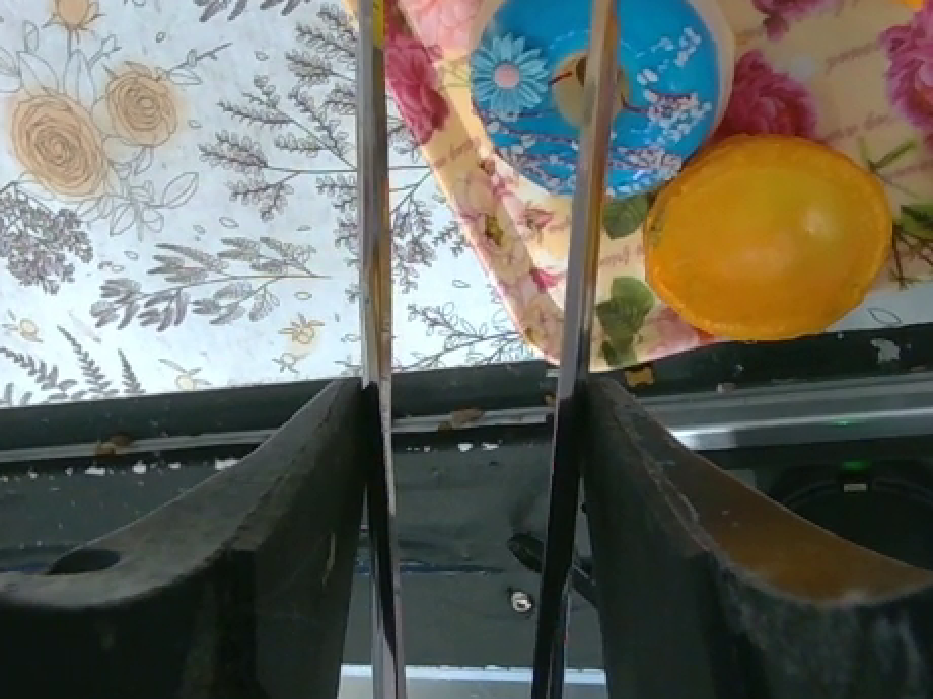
Does hugging the right side of the frame give less or more clearance from the orange round cake than hugging the left side?
=> less
If the arm reached for the image centre instead of the orange round cake, which way would it need to shift to reach the orange round cake, left or right?
=> right
